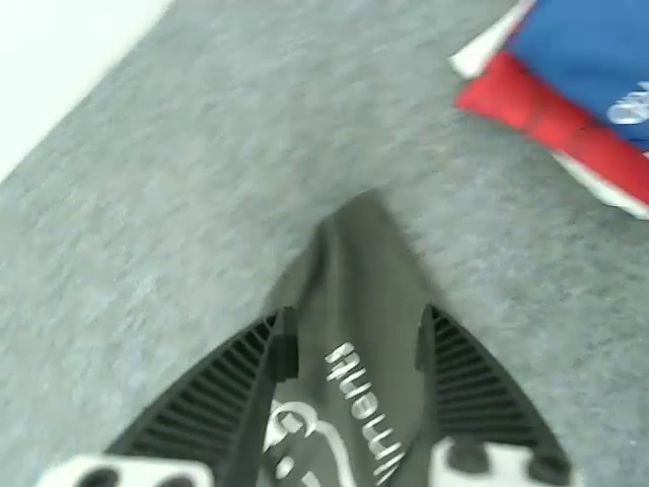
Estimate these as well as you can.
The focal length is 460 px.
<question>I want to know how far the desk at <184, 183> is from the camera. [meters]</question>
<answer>0.355 m</answer>
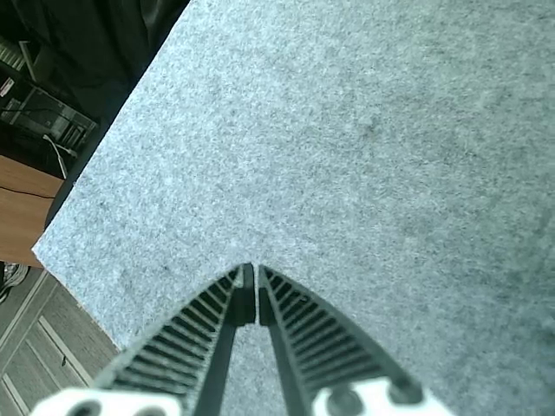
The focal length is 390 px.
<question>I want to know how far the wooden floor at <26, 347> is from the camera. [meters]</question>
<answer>1.272 m</answer>
